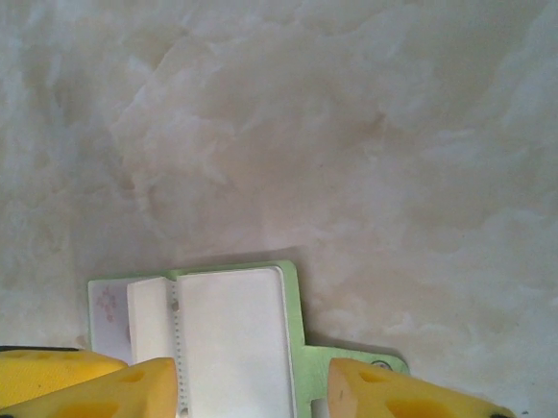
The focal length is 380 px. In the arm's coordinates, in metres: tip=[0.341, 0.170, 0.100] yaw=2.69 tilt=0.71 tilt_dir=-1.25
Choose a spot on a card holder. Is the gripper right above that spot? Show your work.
Card holder: at (231, 356)
Going straight down, the gripper lands at: (355, 318)
Error right in the picture ~ -0.056 m
Error up in the picture ~ -0.020 m
Picture right, in the arm's axes = (cos(yaw), sin(yaw)) = (cos(2.69), sin(2.69)) = (-0.900, 0.436)
Picture up, in the arm's axes = (-sin(yaw), cos(yaw)) = (-0.436, -0.900)
Move = error right * picture right + error up * picture up = -0.056 * (-0.900, 0.436) + (-0.020) * (-0.436, -0.900) = (0.059, -0.006) m
New position = tip + move = (0.341, 0.170) + (0.059, -0.006) = (0.400, 0.164) m
Length of the move = sqrt(0.059**2 + (-0.006)**2) = 0.059 m
Lined up (within 0.02 m)? 0.059 >= 0.02, so no
